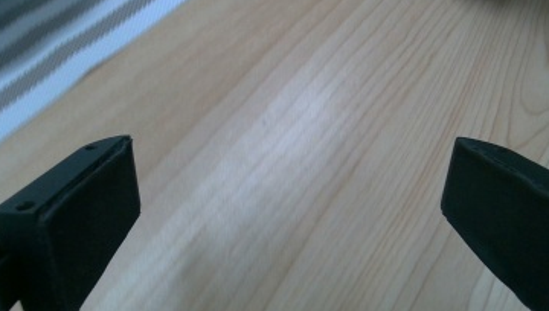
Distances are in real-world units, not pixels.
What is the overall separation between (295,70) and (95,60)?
0.351 ft

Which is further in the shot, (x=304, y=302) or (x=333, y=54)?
(x=333, y=54)

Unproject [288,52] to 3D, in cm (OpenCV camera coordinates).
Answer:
(0.8, -5.7, 18.3)

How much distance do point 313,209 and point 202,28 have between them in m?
0.12

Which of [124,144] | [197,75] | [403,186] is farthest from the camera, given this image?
[197,75]

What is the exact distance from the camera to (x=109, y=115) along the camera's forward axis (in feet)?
0.53

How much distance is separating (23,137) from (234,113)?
0.10 meters

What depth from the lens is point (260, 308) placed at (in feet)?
0.42

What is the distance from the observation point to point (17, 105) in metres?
0.16

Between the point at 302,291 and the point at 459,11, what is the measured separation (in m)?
0.19

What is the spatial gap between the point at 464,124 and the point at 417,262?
0.255ft

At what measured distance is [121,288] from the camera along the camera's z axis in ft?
0.42

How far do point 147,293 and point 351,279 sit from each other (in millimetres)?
81

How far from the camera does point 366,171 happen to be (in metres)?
0.15

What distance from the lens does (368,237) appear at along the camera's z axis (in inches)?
5.61

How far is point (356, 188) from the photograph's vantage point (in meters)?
0.15

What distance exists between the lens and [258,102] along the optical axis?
16.8 centimetres

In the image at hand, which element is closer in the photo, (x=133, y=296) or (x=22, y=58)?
(x=133, y=296)

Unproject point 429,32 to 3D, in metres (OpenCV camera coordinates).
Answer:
(0.092, -0.073, 0.196)

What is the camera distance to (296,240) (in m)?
0.14

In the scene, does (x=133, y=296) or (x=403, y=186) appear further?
(x=403, y=186)

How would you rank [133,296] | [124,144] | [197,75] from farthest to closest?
1. [197,75]
2. [133,296]
3. [124,144]

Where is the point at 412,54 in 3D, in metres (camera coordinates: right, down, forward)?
(0.078, -0.058, 0.188)
